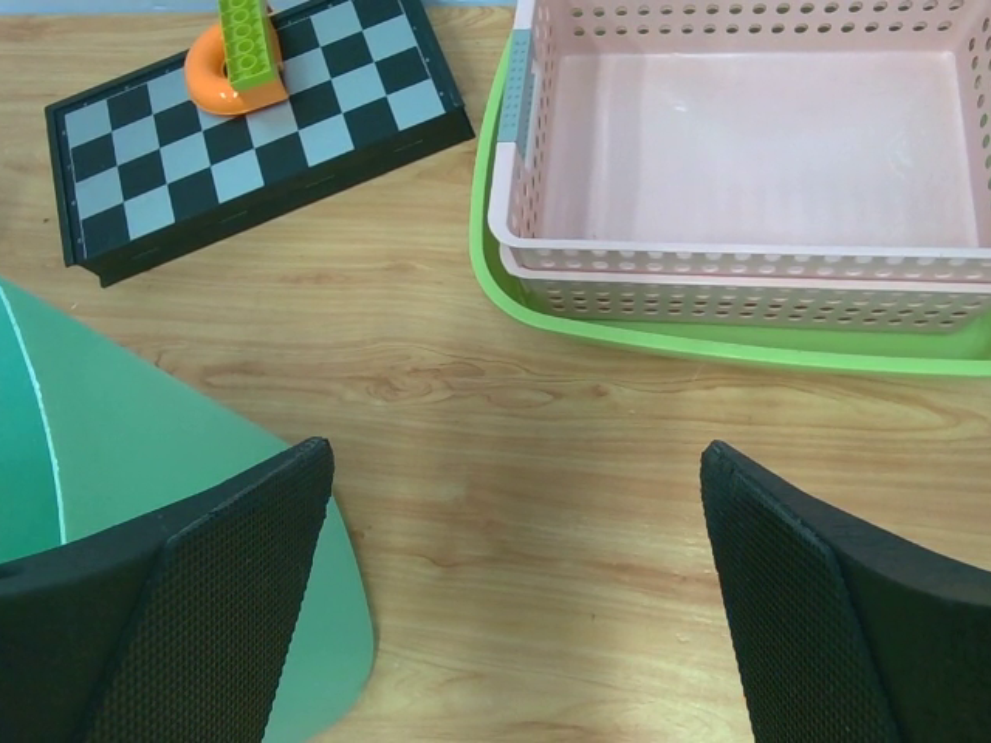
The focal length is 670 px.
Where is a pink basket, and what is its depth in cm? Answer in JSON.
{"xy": [767, 140], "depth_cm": 44.4}
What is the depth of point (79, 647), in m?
0.069
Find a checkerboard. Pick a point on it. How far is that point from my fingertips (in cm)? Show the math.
Where the fingertips would meet: at (513, 455), depth ≈ 14.9 cm
Checkerboard: at (166, 166), depth ≈ 50.2 cm
Ahead = object depth − fingertip depth = 50.2 − 14.9 = 35.3 cm
Right of the fingertips ≈ -27.8 cm
Down from the fingertips ≈ -17.2 cm
Distance = √(ahead² + right² + down²) = √(35.3² + (-27.8)² + (-17.2)²) = 48.1 cm
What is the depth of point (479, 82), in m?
0.533
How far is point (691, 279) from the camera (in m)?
0.363
